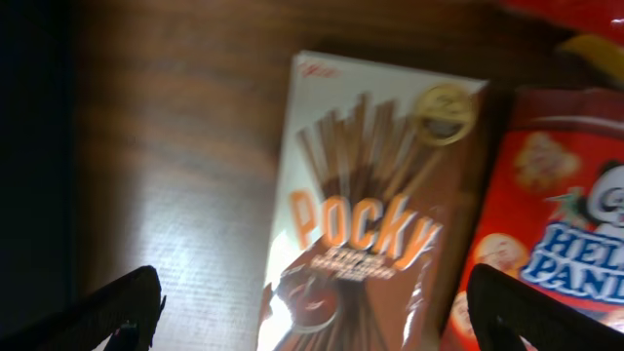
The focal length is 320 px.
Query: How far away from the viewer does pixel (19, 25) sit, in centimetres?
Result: about 12.9 cm
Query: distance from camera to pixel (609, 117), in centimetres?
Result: about 11.4 cm
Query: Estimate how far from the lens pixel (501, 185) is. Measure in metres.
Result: about 0.136 m
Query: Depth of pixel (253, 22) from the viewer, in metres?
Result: about 0.143 m
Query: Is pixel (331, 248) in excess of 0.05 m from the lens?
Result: yep
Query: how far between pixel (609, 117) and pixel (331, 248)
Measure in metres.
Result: about 0.115 m
